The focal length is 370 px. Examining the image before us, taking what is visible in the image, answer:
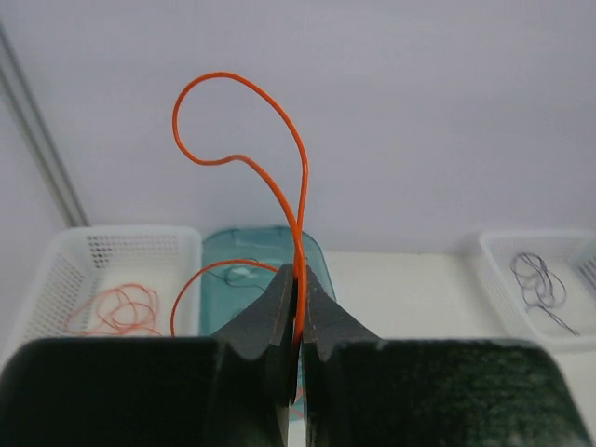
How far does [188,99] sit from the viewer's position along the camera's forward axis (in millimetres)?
537

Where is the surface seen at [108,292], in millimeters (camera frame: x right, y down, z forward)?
(-376, 124, 711)

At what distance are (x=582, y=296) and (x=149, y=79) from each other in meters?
1.018

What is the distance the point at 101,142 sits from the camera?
585 mm

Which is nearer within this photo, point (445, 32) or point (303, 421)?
point (303, 421)

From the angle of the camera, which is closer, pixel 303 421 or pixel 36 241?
pixel 303 421

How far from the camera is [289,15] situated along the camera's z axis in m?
0.462

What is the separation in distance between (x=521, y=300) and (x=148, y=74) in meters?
0.862

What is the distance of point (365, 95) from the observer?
55.3 centimetres

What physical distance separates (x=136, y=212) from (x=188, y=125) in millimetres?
243

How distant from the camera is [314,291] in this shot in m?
0.110

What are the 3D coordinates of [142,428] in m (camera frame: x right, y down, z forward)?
(-0.013, 0.016, 0.029)

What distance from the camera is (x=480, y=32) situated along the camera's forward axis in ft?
1.617

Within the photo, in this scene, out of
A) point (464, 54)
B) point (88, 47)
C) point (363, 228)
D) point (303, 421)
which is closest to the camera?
point (303, 421)

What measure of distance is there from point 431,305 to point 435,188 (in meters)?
0.258

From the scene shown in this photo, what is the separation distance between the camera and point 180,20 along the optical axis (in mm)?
456

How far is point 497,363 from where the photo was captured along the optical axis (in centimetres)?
3.2
